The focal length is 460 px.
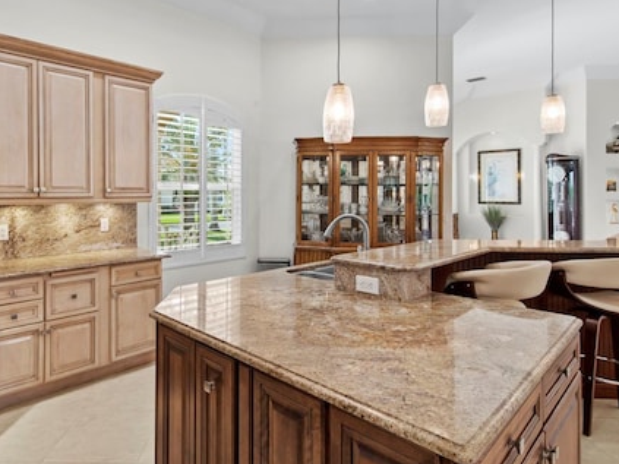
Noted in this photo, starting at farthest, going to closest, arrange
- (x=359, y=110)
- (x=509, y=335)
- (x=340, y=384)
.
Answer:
(x=359, y=110) > (x=509, y=335) > (x=340, y=384)

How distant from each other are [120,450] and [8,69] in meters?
2.62

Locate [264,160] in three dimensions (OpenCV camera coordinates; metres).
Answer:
(-0.55, -0.85, 5.31)

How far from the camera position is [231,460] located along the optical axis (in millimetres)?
1566

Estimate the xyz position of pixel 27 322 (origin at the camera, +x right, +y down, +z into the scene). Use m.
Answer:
(-1.92, 0.62, 2.92)

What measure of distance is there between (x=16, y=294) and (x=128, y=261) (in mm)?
821

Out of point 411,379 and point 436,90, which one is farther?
point 436,90

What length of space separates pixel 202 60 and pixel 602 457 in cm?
446

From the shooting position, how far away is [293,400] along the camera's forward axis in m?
1.37

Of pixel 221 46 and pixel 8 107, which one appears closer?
pixel 8 107

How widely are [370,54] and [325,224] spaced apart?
82.0 inches

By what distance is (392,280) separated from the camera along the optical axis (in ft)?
7.44

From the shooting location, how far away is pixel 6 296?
9.20 ft

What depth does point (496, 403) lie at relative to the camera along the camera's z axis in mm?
1212

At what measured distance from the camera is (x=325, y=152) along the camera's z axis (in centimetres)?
512

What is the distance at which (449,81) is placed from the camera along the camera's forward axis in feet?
18.3

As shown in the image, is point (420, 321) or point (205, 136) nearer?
point (420, 321)

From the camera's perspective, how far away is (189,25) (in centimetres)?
447

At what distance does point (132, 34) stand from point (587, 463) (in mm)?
4574

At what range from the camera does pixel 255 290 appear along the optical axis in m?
2.34

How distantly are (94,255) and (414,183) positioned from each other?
341cm

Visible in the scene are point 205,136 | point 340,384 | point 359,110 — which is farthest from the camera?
point 359,110

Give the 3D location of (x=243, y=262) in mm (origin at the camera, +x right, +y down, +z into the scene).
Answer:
(-767, 343, 5165)
